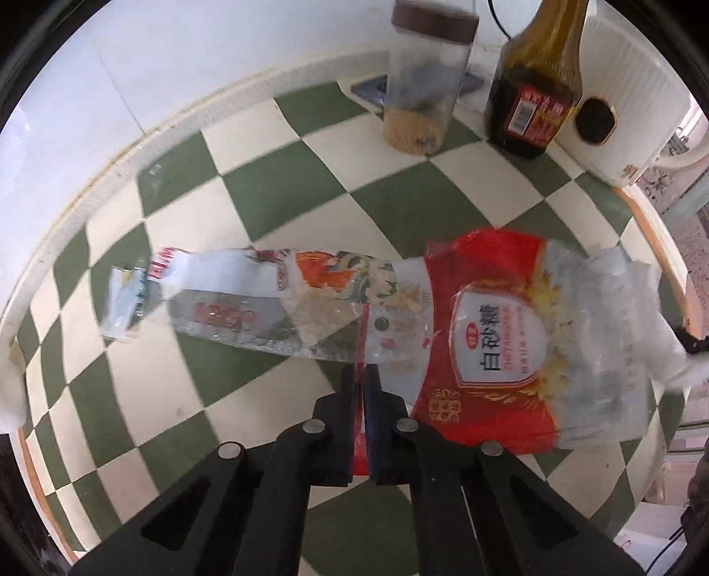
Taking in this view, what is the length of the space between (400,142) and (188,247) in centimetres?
18.6

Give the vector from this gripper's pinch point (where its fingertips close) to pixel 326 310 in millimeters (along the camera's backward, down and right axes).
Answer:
(-10, -30, -15)

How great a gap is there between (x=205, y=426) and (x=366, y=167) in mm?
212

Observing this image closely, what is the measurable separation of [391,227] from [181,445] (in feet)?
0.64

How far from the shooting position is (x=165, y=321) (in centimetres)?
15.1

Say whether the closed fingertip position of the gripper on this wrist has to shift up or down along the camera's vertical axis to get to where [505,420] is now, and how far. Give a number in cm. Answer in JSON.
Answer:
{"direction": "down", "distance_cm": 2.8}

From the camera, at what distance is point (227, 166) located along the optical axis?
20.0 cm

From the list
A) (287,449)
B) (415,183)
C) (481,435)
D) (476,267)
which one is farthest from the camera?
(415,183)

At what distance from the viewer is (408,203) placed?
0.597 feet

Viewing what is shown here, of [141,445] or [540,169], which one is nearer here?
[141,445]

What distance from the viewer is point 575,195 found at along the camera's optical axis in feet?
0.63

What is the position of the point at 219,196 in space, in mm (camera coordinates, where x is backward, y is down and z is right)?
(-188, -83, -108)

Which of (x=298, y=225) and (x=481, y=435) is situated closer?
(x=481, y=435)

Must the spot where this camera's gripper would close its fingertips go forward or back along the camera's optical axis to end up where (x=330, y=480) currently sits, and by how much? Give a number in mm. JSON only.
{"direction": "back", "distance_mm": 66}

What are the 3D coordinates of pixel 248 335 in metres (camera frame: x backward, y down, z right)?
(-0.145, 0.019, -0.060)

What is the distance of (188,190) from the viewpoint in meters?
0.19

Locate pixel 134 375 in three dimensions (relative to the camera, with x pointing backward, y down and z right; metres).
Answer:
(-0.141, 0.053, -0.156)

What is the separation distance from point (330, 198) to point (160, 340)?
154 millimetres

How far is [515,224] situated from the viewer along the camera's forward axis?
0.579 ft

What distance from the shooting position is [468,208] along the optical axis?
181 mm

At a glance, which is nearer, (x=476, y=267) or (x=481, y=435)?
(x=481, y=435)

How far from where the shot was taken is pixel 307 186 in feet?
0.62

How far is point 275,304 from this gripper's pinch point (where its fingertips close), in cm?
5.6

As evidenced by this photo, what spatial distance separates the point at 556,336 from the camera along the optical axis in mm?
130

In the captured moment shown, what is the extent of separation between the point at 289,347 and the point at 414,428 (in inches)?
3.44

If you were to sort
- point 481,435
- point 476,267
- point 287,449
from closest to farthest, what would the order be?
1. point 287,449
2. point 481,435
3. point 476,267

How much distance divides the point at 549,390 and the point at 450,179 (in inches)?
6.55
